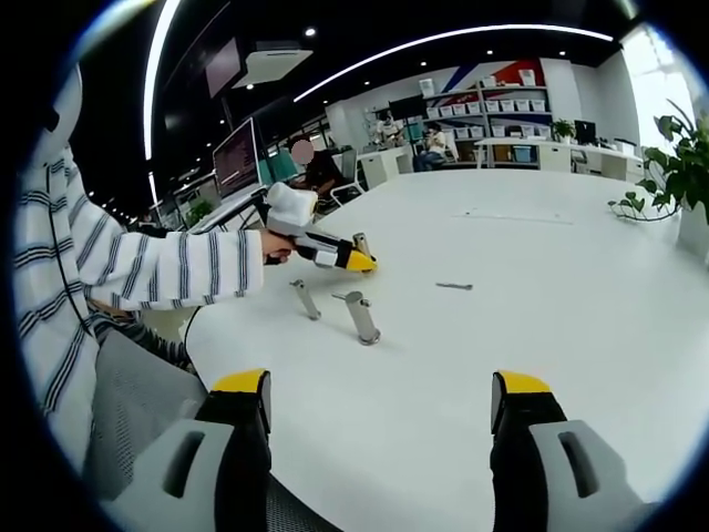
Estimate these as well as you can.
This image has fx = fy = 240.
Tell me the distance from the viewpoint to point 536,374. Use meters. 0.164 meters from the camera.
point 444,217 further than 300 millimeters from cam yes
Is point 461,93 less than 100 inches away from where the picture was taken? no
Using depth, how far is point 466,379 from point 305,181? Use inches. Looks like 92.0 inches.
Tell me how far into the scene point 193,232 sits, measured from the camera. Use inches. I'd estimate 21.0 inches.
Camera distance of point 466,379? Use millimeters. The depth is 190 millimeters.
